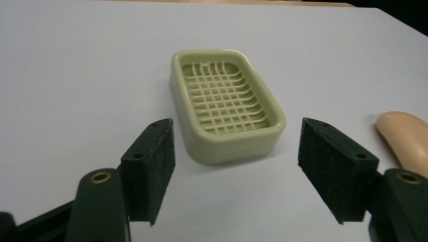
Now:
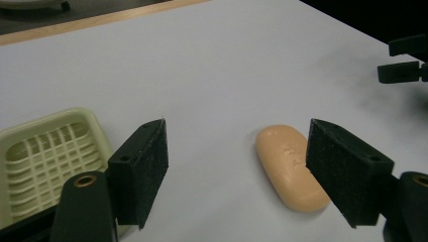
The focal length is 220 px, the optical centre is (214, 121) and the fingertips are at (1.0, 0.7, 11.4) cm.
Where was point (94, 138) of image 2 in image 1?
[247, 76]
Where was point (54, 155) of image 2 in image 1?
[213, 81]
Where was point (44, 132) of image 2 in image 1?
[206, 62]
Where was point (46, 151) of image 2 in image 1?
[207, 76]
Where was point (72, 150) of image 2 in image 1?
[226, 81]
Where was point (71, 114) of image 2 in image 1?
[227, 54]
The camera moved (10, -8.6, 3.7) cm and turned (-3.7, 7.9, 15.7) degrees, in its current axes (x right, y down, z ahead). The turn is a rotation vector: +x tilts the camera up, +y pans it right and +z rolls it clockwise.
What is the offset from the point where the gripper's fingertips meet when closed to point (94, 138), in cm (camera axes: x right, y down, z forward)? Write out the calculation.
Match in image 1: (247, 76)
Lens distortion: small
With the camera's turn undone = (247, 76) rotated by (3.7, -7.9, -15.7) degrees = (202, 58)
Disparity in x = 202 - 94 = 108 px
Pixels from centre = 202 - 214 = -12 px
Depth = (focal length * move right - pixels from centre * move ahead) / disparity = (220 * 10 - (-12) * 3.7) / 108 = (2200 - (-44.4)) / 108 = 2244.4 / 108 = 20.8 cm
Right of the camera = (x - centre x) * depth / focal length = (94 - 214) * 20.8 / 220 = -11.3 cm
Down from the camera = (y - centre y) * depth / focal length = (138 - 121) * 20.8 / 220 = 1.6 cm
Offset = (right, down, depth) - fingertips = (-11.3, 1.6, 20.8) - (1.0, 0.7, 11.4) = (-12.3, 0.9, 9.4) cm
Between the fingers? no
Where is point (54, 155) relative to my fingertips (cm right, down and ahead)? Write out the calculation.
Match in image 1: (213, 81)
Lens distortion: small
With the camera's turn undone = (213, 81) rotated by (3.7, -7.9, -15.7) degrees = (169, 72)
Disparity in x = 169 - 54 = 115 px
Pixels from centre = 169 - 214 = -45 px
Depth = (focal length * move right - pixels from centre * move ahead) / disparity = (220 * 10 - (-45) * 3.7) / 115 = (2200 - (-166.5)) / 115 = 2366.5 / 115 = 20.6 cm
Right of the camera: about -15.2 cm
Down from the camera: about 3.3 cm
Offset = (right, down, depth) - fingertips = (-15.2, 3.3, 20.6) - (1.0, 0.7, 11.4) = (-16.2, 2.6, 9.2) cm
Between the fingers? no
